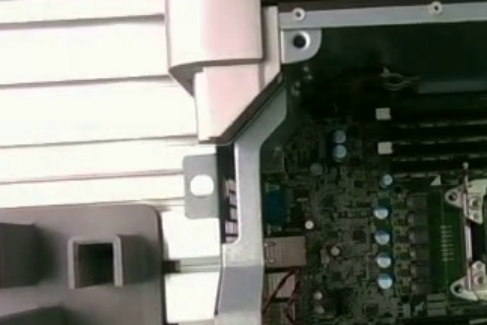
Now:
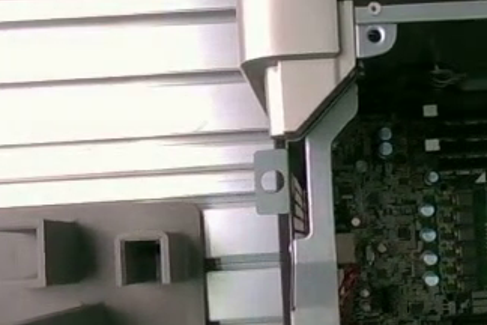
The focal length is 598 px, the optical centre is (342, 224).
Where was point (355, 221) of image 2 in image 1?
[309, 224]
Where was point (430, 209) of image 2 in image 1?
[384, 212]
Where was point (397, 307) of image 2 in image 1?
[352, 310]
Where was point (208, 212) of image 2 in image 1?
[166, 215]
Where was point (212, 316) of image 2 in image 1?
[170, 318]
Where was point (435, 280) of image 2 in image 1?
[388, 283]
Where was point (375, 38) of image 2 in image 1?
[300, 43]
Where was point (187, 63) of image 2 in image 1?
[145, 67]
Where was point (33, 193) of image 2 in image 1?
out of view
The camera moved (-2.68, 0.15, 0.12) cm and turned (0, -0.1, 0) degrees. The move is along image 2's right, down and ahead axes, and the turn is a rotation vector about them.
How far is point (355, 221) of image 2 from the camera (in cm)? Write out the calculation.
In image 1: (309, 224)
Lens distortion: small
Without the rotation = (309, 224) rotated by (0, 0.1, 0) degrees = (310, 224)
Shift in x = 310 - 355 = -45 px
Pixels from centre = 310 - 342 = -32 px
Depth = (focal length * move right - pixels from centre * move ahead) / shift = (598 * (-2.68) - (-32) * 0.12) / (-45) = (-1602.64 - (-3.84)) / (-45) = -1598.8 / (-45) = 35.5 cm
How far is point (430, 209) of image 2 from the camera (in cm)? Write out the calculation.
In image 1: (384, 212)
Lens distortion: small
Without the rotation = (384, 212) rotated by (0, 0.1, 0) degrees = (385, 212)
Shift in x = 385 - 430 = -45 px
Pixels from centre = 385 - 342 = 43 px
Depth = (focal length * move right - pixels from centre * move ahead) / shift = (598 * (-2.68) - 43 * 0.12) / (-45) = (-1602.64 - 5.16) / (-45) = -1607.8 / (-45) = 35.7 cm
